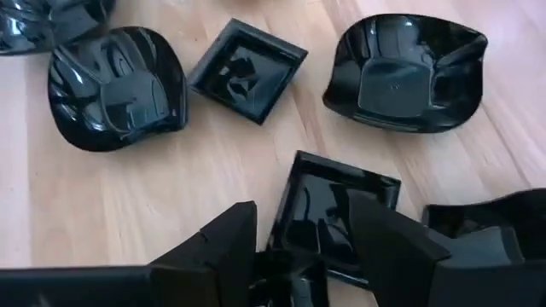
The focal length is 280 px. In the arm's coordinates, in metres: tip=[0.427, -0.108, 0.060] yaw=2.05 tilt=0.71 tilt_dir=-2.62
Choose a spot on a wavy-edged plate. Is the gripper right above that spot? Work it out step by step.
Wavy-edged plate: pixel (405, 72)
Going straight down, the gripper lands at: (296, 221)
Gap right in the picture: about 0.066 m
Gap up in the picture: about 0.082 m
Picture right, in the arm's axes = (cos(yaw), sin(yaw)) = (cos(2.05), sin(2.05)) = (-0.461, 0.887)
Picture up, in the arm's axes = (-sin(yaw), cos(yaw)) = (-0.887, -0.461)
Move = gap right * picture right + gap up * picture up = 0.066 * (-0.461, 0.887) + 0.082 * (-0.887, -0.461) = (-0.103, 0.021) m
New position = tip + move = (0.427, -0.108) + (-0.103, 0.021) = (0.324, -0.087) m
Distance to move = sqrt((-0.103)^2 + 0.021^2) = 0.105 m
Lined up (within 0.02 m)? 0.105 >= 0.02, so no
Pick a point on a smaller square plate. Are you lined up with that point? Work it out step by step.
Smaller square plate: pixel (247, 70)
Going straight down, the gripper lands at: (296, 221)
Gap right in the picture: about -0.031 m
Gap up in the picture: about 0.099 m
Picture right, in the arm's axes = (cos(yaw), sin(yaw)) = (cos(2.05), sin(2.05)) = (-0.461, 0.887)
Picture up, in the arm's axes = (-sin(yaw), cos(yaw)) = (-0.887, -0.461)
Move = gap right * picture right + gap up * picture up = -0.031 * (-0.461, 0.887) + 0.099 * (-0.887, -0.461) = (-0.074, -0.073) m
New position = tip + move = (0.427, -0.108) + (-0.074, -0.073) = (0.353, -0.181) m
Distance to move = sqrt((-0.074)^2 + (-0.073)^2) = 0.104 m
Lined up (within 0.02 m)? 0.104 >= 0.02, so no
